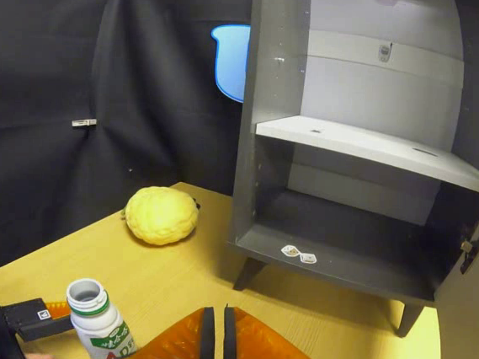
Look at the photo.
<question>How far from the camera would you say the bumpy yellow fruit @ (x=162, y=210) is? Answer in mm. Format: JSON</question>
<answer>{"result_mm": 630}</answer>
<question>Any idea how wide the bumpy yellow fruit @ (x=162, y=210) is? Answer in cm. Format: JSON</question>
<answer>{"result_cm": 18.3}</answer>
